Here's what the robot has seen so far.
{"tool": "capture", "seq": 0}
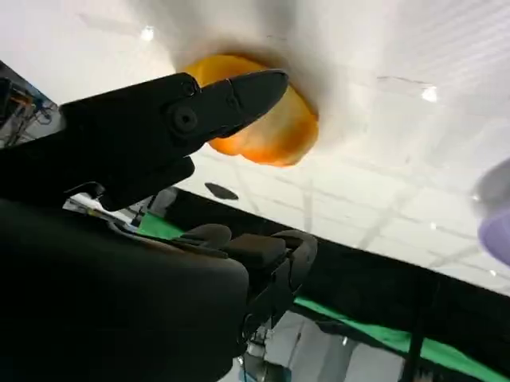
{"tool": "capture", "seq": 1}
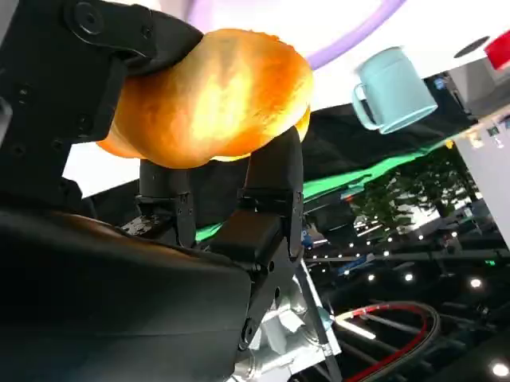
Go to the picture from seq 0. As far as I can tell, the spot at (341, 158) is 25 centimeters from the camera.
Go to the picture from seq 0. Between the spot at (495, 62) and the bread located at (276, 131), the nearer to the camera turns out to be the spot at (495, 62).
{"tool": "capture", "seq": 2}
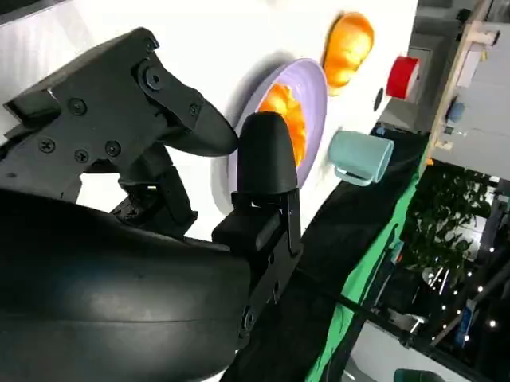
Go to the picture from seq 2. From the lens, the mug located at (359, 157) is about 53 centimeters away.
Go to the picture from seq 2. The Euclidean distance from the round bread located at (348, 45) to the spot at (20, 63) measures 36 centimeters.
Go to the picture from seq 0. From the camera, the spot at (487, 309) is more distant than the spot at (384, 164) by 49 centimeters.
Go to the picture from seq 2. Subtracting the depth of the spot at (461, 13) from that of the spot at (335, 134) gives -131 centimeters.
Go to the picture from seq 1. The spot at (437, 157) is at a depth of 369 centimeters.
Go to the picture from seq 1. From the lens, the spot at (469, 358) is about 278 centimeters away.
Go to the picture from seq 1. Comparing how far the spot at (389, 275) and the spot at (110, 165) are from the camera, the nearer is the spot at (110, 165).
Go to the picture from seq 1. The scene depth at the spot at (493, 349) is 277 centimeters.
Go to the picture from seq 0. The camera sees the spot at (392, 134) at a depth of 19 centimeters.
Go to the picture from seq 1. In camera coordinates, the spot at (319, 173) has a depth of 90 centimeters.
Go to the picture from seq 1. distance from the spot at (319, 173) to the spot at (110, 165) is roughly 61 centimeters
